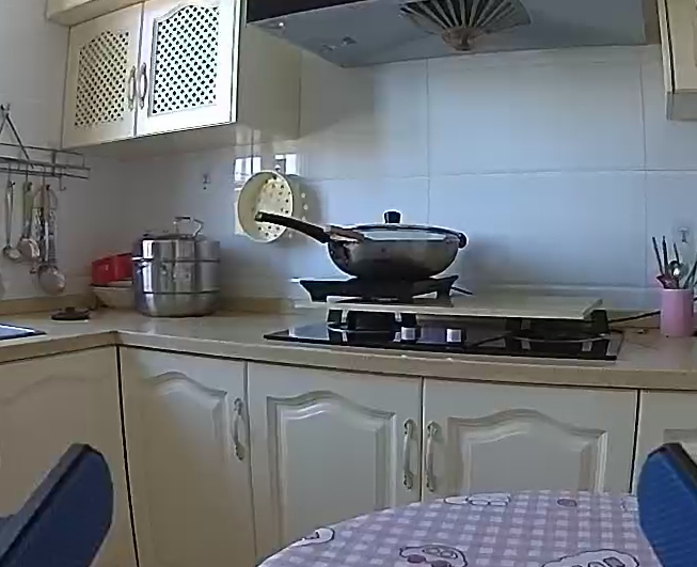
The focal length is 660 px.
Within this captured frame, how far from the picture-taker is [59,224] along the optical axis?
2.043 metres

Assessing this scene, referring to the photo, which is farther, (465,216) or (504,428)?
(465,216)

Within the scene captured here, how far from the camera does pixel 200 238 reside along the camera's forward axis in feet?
6.291

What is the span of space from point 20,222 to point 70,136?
1.128 feet

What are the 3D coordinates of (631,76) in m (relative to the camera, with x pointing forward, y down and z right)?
(1.528, -0.532, 0.728)

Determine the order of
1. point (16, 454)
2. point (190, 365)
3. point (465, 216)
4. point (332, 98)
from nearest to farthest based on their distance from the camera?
point (16, 454)
point (190, 365)
point (465, 216)
point (332, 98)

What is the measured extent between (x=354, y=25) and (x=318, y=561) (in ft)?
4.198

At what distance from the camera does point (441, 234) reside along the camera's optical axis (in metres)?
1.509

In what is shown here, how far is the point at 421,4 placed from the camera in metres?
1.352

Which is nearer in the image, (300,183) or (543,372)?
(543,372)

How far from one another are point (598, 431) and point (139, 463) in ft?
3.661

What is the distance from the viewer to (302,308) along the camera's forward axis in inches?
77.94

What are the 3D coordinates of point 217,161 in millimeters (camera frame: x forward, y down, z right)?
(2112, -398, -433)

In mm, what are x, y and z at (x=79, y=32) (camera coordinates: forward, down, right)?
(2008, -850, -929)

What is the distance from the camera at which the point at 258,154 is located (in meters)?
2.037

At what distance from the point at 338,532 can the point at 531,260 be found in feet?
3.851

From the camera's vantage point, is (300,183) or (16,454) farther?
(300,183)

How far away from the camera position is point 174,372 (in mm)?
1506

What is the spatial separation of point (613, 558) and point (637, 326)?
1.028m

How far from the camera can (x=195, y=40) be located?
5.814 ft

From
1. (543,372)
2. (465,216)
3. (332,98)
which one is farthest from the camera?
(332,98)

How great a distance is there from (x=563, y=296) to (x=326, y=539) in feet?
3.688

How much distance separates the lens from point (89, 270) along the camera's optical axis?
2.148 metres
